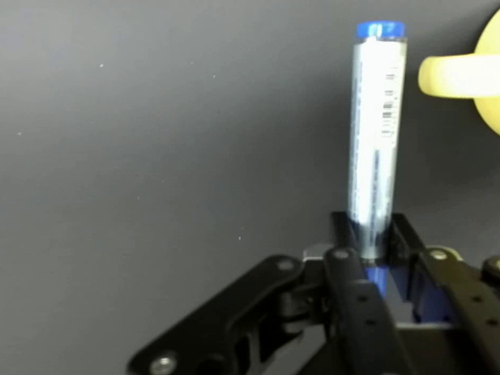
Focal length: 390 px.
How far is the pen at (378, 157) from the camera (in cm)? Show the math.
Physical size ~ 1.8 cm
Opposite edges: (349, 155), (396, 159)
Size in the image = sqrt((396 - 349)**2 + (159 - 155)**2) = 47 px
Depth = focal length * physical size / size in the image = 390 * 1.8 / 47 = 14.9 cm
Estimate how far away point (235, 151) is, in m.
0.238
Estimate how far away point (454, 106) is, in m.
0.223
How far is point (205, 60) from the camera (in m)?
0.220
